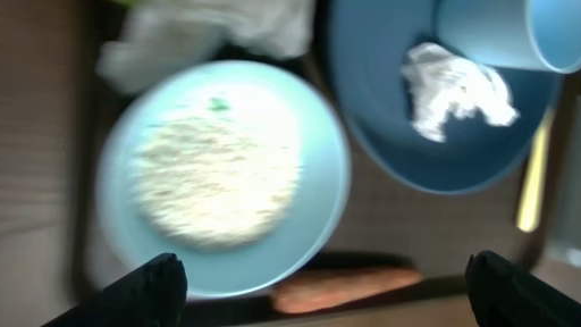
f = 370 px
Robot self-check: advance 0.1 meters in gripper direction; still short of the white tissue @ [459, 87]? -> Yes.
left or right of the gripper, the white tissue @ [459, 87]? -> Right.
